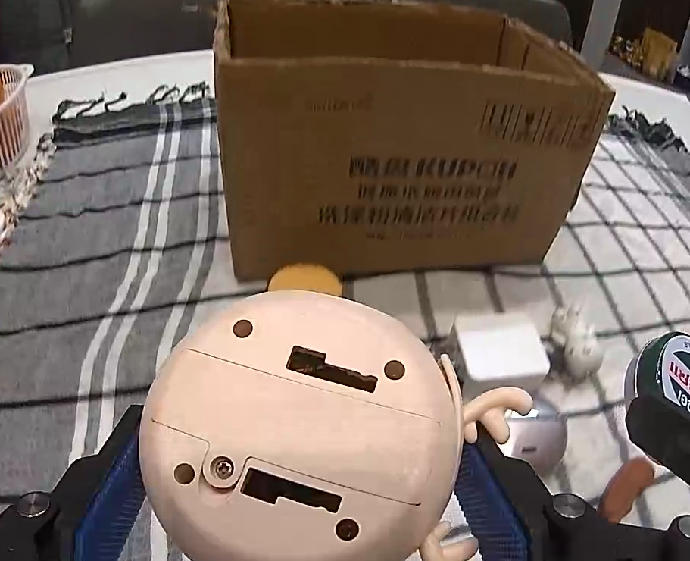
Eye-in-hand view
Who's closer to the camera, the silver egg-shaped case at pixel (536, 437) or the white box at pixel (500, 357)?
Answer:
The silver egg-shaped case
Tell me if the tin at pixel (684, 383) is farther away than the open cardboard box at pixel (403, 155).
Answer:
No
What's the front-to-back distance from the spot at (38, 488) to the spot at (196, 10), relative to the camera?
Answer:
39.9 cm
Could you estimate how far the round beige doll-head toy at pixel (297, 451) is from the camera?
Answer:
8.3 cm
What is the distance between the camera and the spot at (624, 234)?
Answer:
38.4 cm
Can you measure the tin at pixel (684, 383) to the round beige doll-head toy at pixel (297, 451)?
Answer:
13.8 cm
Given 10 cm, is the spot at (7, 309) nearer the camera than that?
Answer:
No
